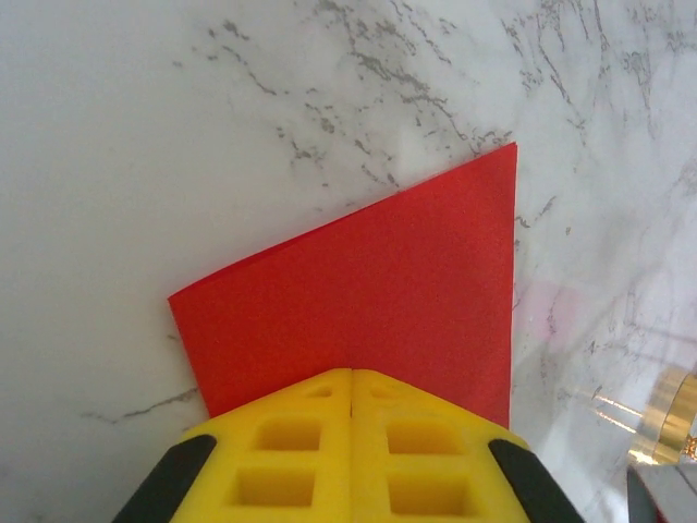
Depth estimate for the point at (x=540, y=337), please. Use a full sentence. -> From where the picture was taken, the point at (x=540, y=337) is about 16 centimeters away.
At what distance from the camera does the point at (x=674, y=382) appear? Use a full sentence. -> The point at (x=674, y=382) sits 43 centimeters from the camera.
distance from camera to the point at (x=258, y=90)? Use a full sentence. -> The camera sees the point at (x=258, y=90) at a depth of 6 centimeters.
Estimate how far from the lens the point at (x=242, y=378) is. Use a full sentence. -> By my estimate, the point at (x=242, y=378) is 7 centimeters from the camera.
